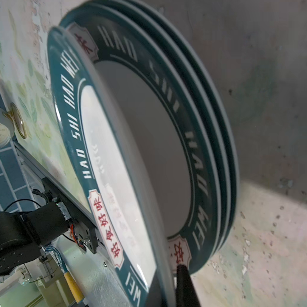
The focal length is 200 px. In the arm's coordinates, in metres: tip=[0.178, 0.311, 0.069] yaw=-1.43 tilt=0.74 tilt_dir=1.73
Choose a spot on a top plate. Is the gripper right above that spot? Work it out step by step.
Top plate: pixel (95, 147)
Going straight down, the gripper lands at: (228, 208)
Gap right in the image ~ -0.116 m
Gap up in the image ~ 0.015 m
Image right, in the arm's axes = (cos(yaw), sin(yaw)) = (cos(-1.43), sin(-1.43)) = (0.140, -0.990)
Image up, in the arm's axes = (-sin(yaw), cos(yaw)) = (0.990, 0.140)
Move = gap right * image right + gap up * image up = -0.116 * (0.140, -0.990) + 0.015 * (0.990, 0.140) = (-0.001, 0.117) m
Goal = tip + move = (0.178, 0.311) + (-0.001, 0.117) = (0.177, 0.428) m
Distance to move = sqrt((-0.001)**2 + 0.117**2) = 0.117 m
Lined up (within 0.02 m)? 0.117 >= 0.02, so no
